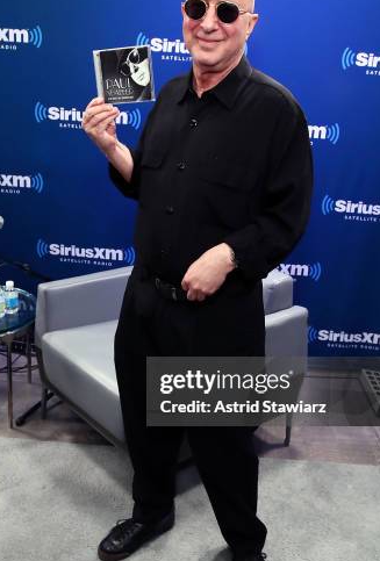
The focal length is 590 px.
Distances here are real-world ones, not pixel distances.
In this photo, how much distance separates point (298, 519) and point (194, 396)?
726 mm

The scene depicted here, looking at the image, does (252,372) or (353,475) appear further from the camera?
(353,475)

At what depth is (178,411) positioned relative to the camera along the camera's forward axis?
171 centimetres

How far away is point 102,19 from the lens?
2.66 meters

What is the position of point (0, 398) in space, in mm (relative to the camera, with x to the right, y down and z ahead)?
(-872, 546, 2726)

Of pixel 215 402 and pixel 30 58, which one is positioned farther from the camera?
pixel 30 58

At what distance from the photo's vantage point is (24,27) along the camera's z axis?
2.71 metres

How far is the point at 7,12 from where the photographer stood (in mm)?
2700

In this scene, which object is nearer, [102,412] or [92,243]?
[102,412]

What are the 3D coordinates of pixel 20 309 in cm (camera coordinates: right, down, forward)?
(-73, 12, 254)

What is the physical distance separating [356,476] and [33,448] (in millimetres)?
1283

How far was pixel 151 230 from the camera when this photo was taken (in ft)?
5.05

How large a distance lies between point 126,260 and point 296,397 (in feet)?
3.89

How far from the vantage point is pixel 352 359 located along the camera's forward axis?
10.4 ft

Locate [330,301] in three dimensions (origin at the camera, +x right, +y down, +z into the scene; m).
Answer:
(0.74, 0.11, 3.08)

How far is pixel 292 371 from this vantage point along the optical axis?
7.54 ft

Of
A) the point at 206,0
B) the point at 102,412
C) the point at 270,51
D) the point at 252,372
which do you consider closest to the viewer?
the point at 206,0

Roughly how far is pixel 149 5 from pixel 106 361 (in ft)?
5.25

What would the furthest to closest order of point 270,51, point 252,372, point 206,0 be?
point 270,51, point 252,372, point 206,0

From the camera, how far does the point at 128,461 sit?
7.63ft

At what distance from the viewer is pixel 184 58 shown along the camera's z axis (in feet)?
8.82

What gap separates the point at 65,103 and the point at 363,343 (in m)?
1.96

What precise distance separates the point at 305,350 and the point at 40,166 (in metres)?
1.60
